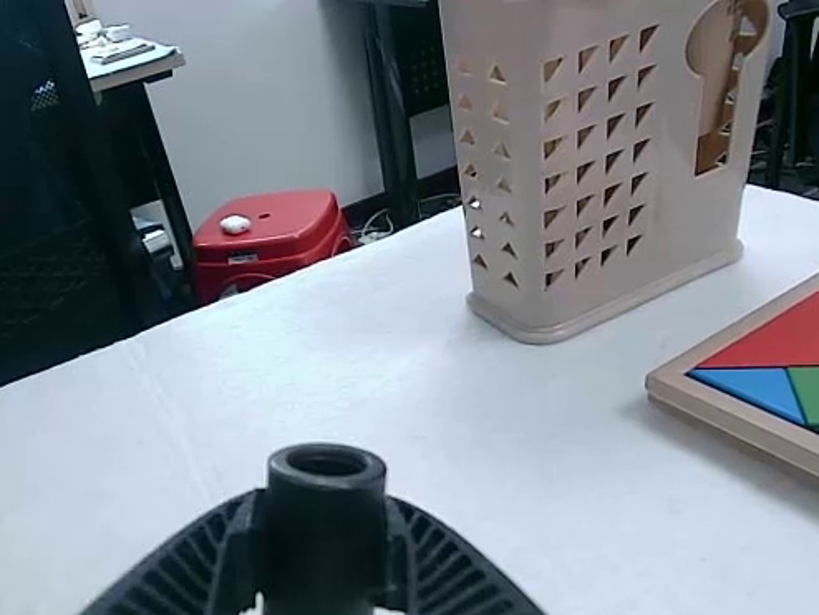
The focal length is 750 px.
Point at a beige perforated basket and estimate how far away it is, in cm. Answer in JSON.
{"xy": [604, 150], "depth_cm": 29.3}
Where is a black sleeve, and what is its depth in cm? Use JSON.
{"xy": [324, 499], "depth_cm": 12.1}
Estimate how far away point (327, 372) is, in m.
0.357
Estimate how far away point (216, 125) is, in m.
1.511
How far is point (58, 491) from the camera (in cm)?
32.9
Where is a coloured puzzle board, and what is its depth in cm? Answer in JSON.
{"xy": [803, 355], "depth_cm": 27.1}
